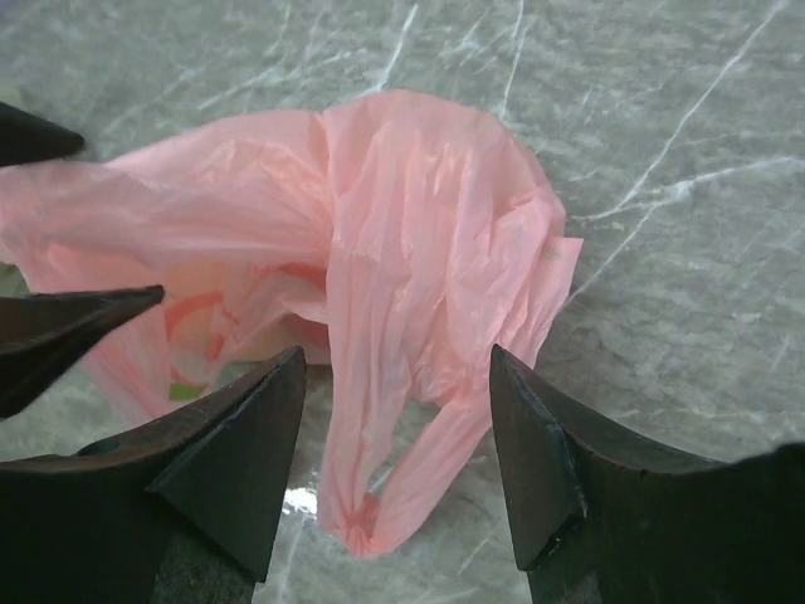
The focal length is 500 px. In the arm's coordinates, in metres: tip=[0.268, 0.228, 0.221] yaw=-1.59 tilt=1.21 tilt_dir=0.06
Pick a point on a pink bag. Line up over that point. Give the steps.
Pink bag: at (379, 232)
Going straight down, the gripper lands at: (443, 400)
Offset right in the picture ≈ -0.022 m
Offset up in the picture ≈ 0.073 m
Picture right, in the arm's axes = (cos(yaw), sin(yaw)) = (cos(-1.59), sin(-1.59)) = (-0.019, -1.000)
Picture up, in the arm's axes = (-sin(yaw), cos(yaw)) = (1.000, -0.019)
Move = offset right × picture right + offset up × picture up = -0.022 × (-0.019, -1.000) + 0.073 × (1.000, -0.019) = (0.073, 0.021) m
New position = tip + move = (0.268, 0.228) + (0.073, 0.021) = (0.341, 0.249) m
Length of the move = √(0.073² + 0.021²) = 0.076 m
Lined up already (within 0.02 m)? 0.076 ≥ 0.02, so no
